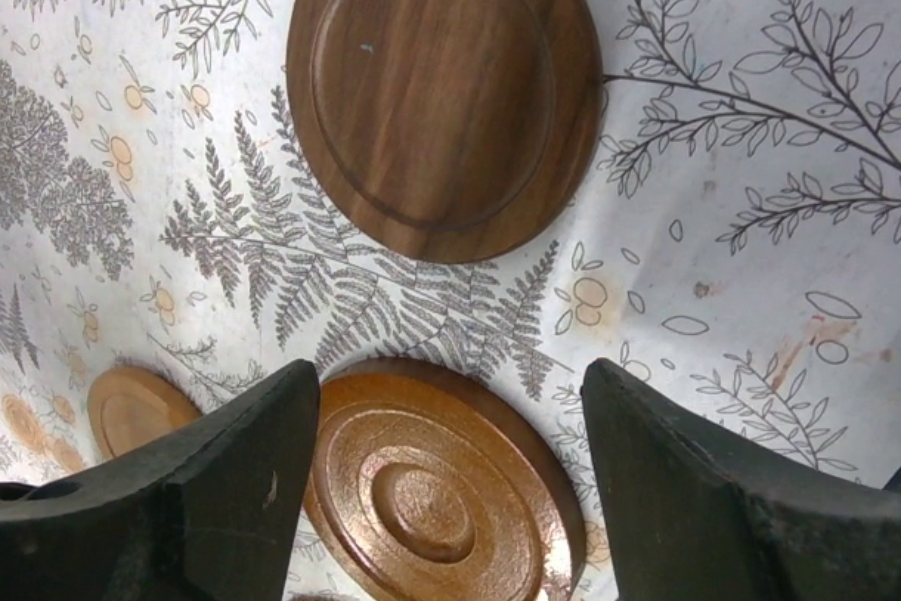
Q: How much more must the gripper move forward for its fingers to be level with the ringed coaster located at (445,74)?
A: Roughly 59 mm.
